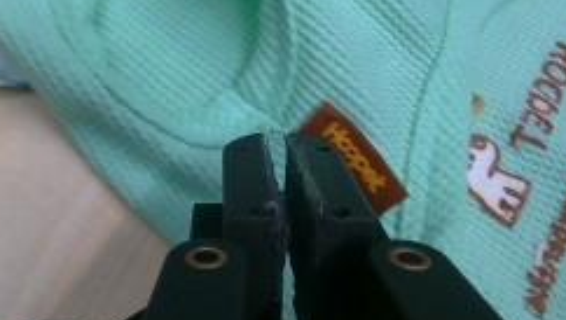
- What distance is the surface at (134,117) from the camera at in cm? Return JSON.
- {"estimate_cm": 10.0}
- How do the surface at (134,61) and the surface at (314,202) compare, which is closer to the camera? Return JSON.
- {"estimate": "surface at (314,202)"}
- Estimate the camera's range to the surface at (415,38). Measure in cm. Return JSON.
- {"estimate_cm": 12.2}
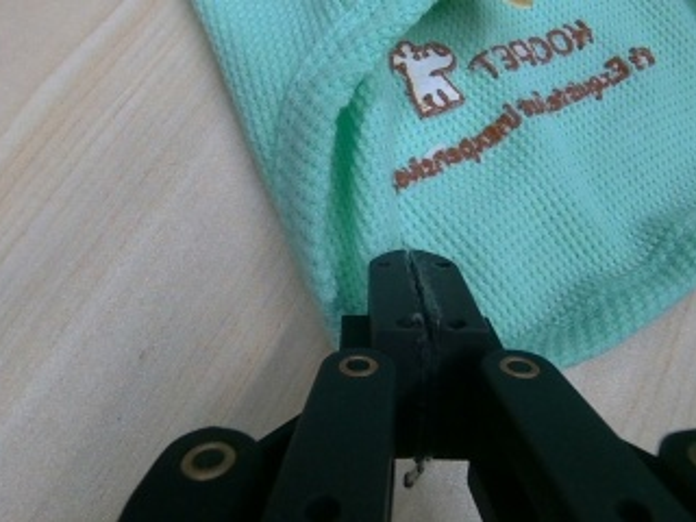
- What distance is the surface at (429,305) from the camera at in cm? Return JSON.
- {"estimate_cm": 8.1}
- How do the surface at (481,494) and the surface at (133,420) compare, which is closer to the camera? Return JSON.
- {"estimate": "surface at (481,494)"}
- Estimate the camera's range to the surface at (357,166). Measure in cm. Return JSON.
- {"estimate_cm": 9.9}
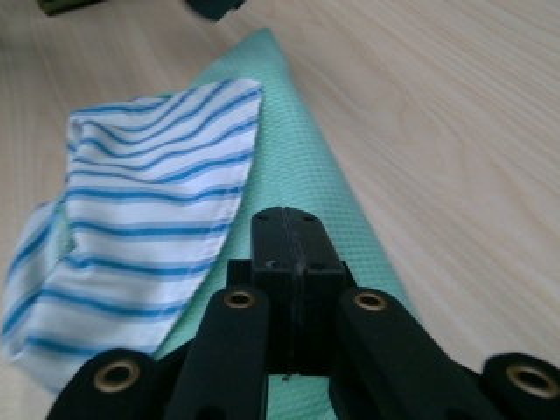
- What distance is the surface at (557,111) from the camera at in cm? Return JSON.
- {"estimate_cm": 20.6}
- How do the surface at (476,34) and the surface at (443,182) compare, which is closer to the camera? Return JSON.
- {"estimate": "surface at (443,182)"}
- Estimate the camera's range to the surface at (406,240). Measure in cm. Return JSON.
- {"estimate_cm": 16.3}
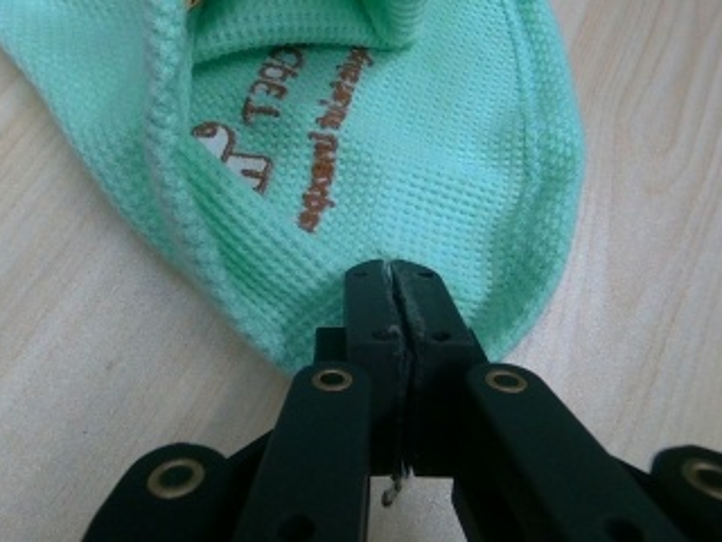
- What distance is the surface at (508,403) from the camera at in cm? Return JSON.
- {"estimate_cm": 6.6}
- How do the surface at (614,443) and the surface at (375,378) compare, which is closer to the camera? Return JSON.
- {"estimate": "surface at (375,378)"}
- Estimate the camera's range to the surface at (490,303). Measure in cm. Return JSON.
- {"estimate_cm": 11.7}
